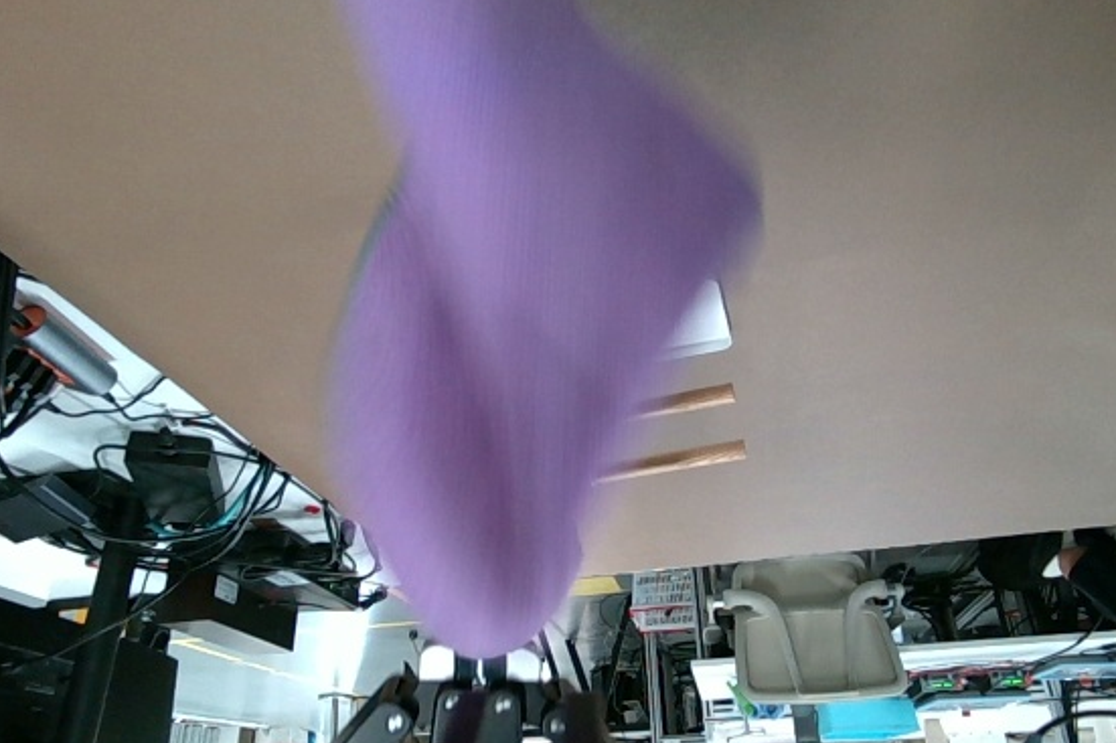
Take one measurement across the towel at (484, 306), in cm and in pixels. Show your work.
Real span ≈ 9.3 cm
Opposite edges: (349, 306), (690, 308)
Span in the image = √((690 − 349)² + (308 − 306)²) = 341 px
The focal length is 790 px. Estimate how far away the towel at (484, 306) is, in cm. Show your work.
Depth = focal length × real span / span in the image = 790 × 9.3 / 341 = 21.5 cm
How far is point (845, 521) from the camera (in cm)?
103.6
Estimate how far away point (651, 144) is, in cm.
22.1
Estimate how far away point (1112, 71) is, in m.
0.432
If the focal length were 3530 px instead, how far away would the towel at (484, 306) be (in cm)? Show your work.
Depth = focal length × real span / span in the image = 3530 × 9.3 / 341 = 96.3 cm
